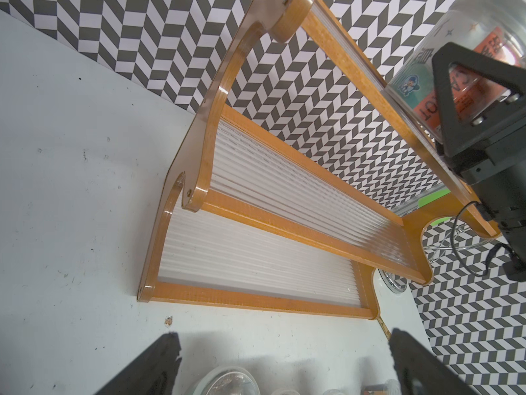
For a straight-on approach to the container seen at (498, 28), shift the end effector 16.2cm right and 12.8cm up.
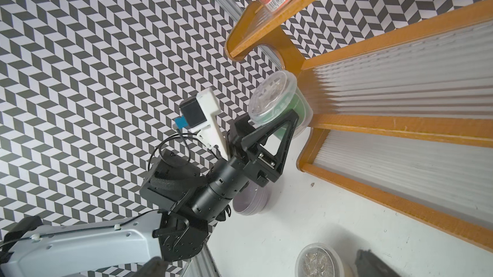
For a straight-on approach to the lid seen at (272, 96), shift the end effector 3.0cm right and 3.2cm up.
